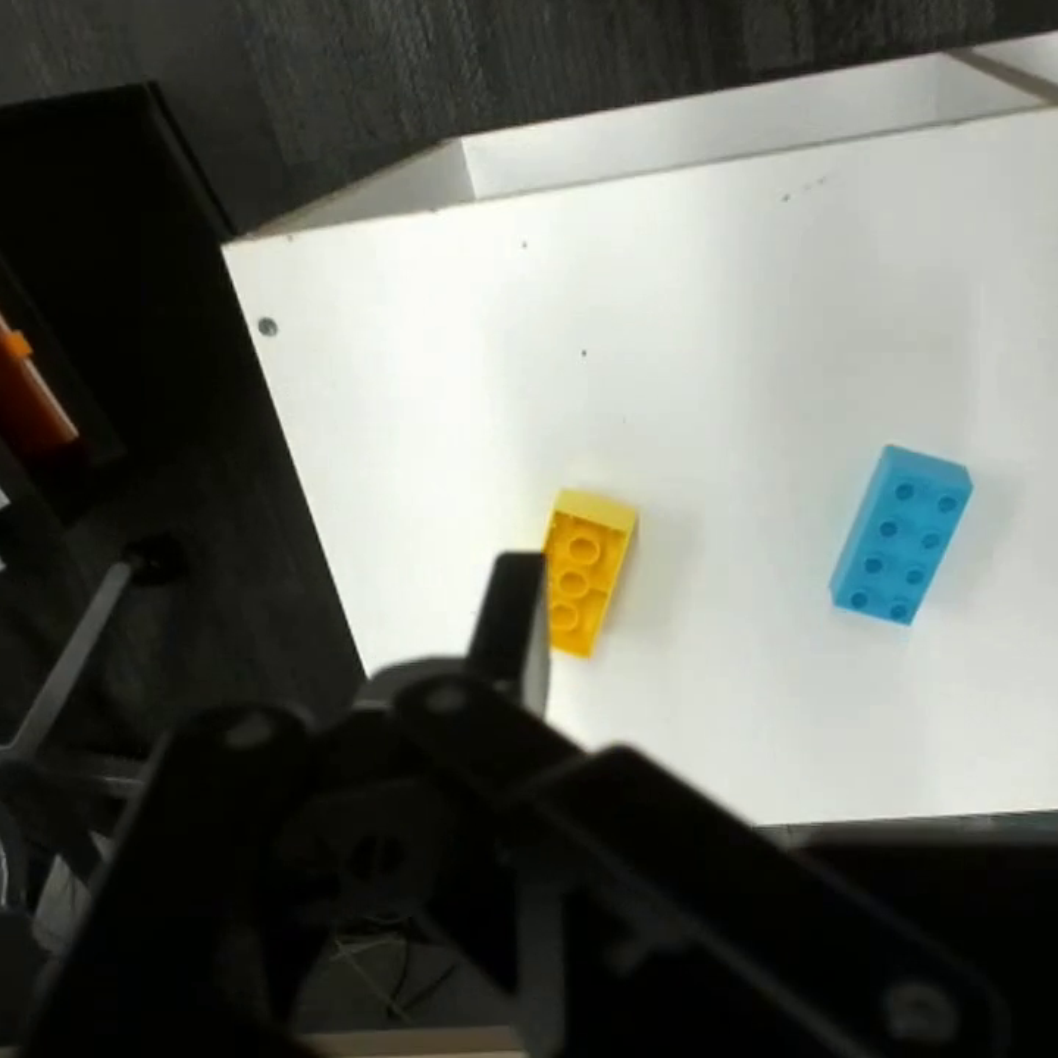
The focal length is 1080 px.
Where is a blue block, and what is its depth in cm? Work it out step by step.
Location: (919, 494)
Opposite edges: (870, 614), (932, 457)
Span in pixels = sqrt((932 - 870)^2 + (614 - 457)^2) = 169 px
Actual span ≈ 6.4 cm
Distance = focal length * actual span / span in pixels = 1080 * 6.4 / 169 = 40.9 cm
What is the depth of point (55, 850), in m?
1.578
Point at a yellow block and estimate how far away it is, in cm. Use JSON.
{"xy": [592, 523], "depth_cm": 41.8}
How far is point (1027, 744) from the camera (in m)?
0.461
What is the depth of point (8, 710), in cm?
159.6
